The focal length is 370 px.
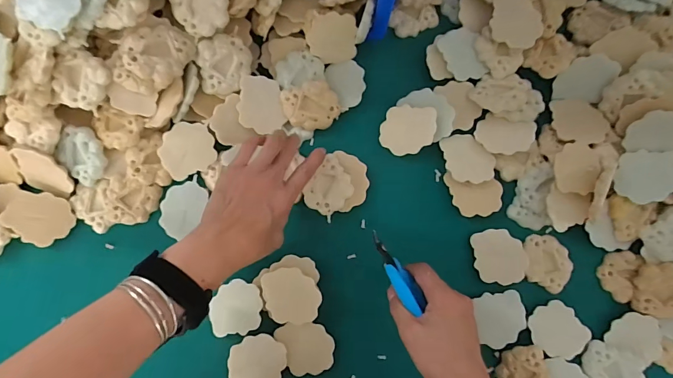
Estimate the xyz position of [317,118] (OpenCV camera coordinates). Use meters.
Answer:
(-0.022, -0.082, 0.433)

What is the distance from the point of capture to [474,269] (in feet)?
1.41

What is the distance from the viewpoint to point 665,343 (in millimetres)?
408

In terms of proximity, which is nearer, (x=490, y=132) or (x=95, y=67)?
(x=95, y=67)

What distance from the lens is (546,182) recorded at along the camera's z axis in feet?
1.38

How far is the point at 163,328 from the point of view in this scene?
28.4 cm

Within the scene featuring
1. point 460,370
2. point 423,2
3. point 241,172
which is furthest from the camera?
point 423,2

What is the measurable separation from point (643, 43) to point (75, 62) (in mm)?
593

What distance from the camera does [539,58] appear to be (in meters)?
0.44

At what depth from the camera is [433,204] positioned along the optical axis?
1.441 feet

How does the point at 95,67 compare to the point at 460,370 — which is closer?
the point at 460,370

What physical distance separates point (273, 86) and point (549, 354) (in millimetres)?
430

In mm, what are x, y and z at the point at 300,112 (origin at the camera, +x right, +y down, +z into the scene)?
(-42, -88, 428)

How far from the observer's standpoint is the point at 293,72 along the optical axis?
1.417ft

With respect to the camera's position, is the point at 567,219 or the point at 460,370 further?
the point at 567,219

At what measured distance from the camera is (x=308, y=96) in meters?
0.43

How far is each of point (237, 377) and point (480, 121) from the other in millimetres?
402

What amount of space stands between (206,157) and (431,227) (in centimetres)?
27.6

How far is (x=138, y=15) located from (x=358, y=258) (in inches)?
13.46

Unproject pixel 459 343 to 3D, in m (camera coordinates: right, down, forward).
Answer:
(0.102, 0.128, 0.310)

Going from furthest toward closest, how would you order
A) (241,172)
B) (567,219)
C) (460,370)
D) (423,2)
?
(423,2)
(567,219)
(241,172)
(460,370)

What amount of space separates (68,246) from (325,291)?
0.30 meters

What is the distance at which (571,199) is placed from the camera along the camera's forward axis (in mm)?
403
